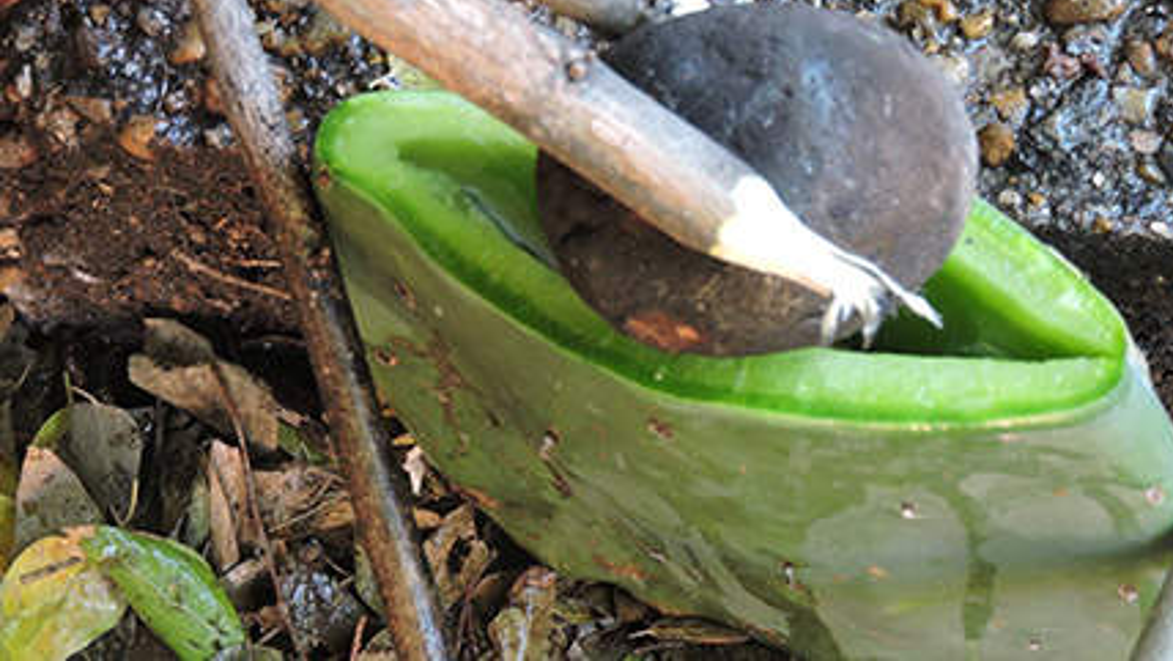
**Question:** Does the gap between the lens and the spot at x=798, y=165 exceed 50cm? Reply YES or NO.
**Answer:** NO.

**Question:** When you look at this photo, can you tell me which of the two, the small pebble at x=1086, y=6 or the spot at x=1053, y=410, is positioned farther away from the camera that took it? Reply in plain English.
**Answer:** In terms of distance to the camera, between the small pebble at x=1086, y=6 and the spot at x=1053, y=410 the larger belongs to the small pebble at x=1086, y=6.

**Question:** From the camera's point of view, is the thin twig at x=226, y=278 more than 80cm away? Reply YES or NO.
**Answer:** NO.

